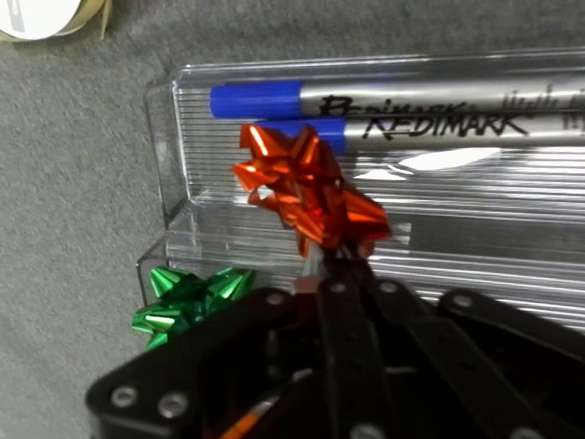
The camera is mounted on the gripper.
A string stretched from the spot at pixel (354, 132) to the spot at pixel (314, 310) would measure 108 millimetres.
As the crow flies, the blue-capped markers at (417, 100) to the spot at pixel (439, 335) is 125 millimetres.
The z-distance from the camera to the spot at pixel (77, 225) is 299 millimetres.
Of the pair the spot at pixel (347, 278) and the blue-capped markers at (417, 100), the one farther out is the blue-capped markers at (417, 100).
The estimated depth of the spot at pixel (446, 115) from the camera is 199 millimetres.
